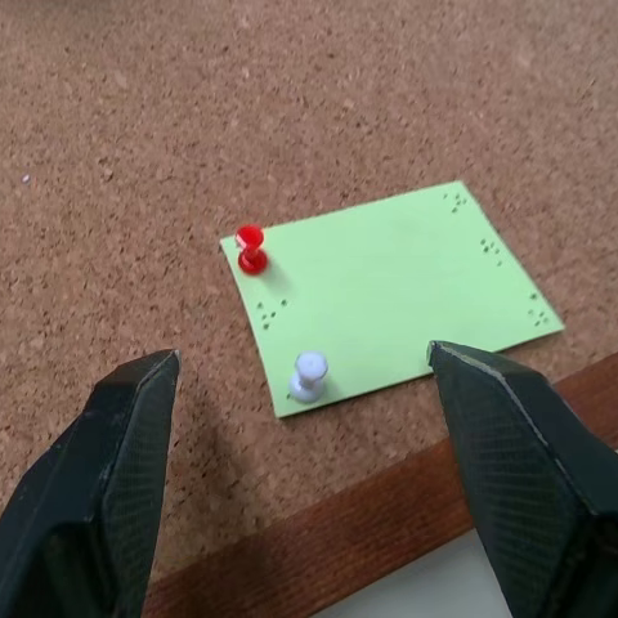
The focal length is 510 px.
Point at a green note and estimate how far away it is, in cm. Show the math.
Location: (368, 282)
Edge pixels: (253, 328), (507, 249)
Size in pixels = sqrt((507 - 253)**2 + (328 - 249)**2) = 266 px
Actual size ~ 7.2 cm
Distance = focal length * actual size / size in pixels = 510 * 7.2 / 266 = 13.8 cm
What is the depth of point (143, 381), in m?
0.088
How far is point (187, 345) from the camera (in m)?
0.124
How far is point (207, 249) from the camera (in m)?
0.136
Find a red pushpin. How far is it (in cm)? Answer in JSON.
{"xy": [247, 237], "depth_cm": 12.3}
